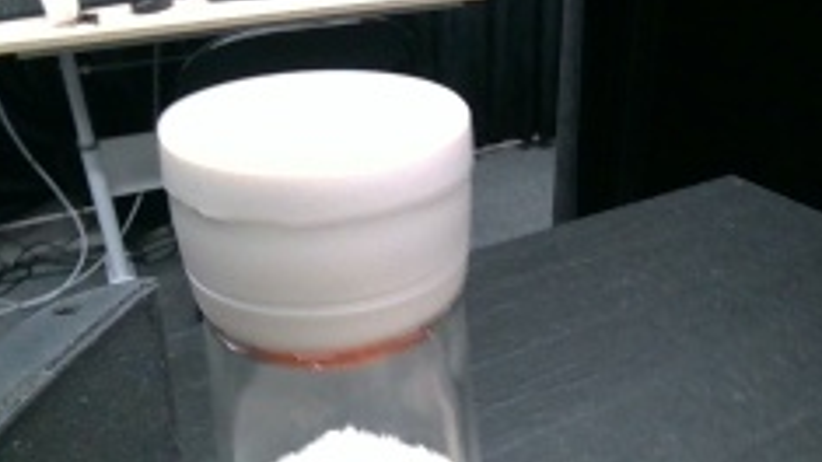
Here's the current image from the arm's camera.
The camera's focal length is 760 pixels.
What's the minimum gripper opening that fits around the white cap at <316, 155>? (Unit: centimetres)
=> roughly 5 centimetres
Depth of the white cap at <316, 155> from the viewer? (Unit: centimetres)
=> roughly 12 centimetres
